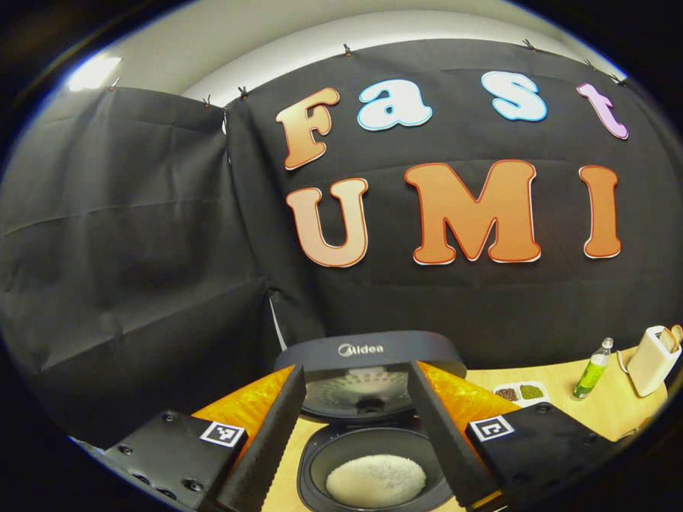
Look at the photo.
(1) The spot at (174,323) and the spot at (316,394): which one is nearer to the camera?
a. the spot at (174,323)
b. the spot at (316,394)
Solution: b
(2) Quick one: the spot at (462,98) nearer the lens than the spot at (197,388)?
a. No
b. Yes
Solution: b
(3) Estimate depth: the spot at (187,281).
a. 0.69 m
b. 0.15 m
c. 0.32 m
d. 1.47 m
Solution: a
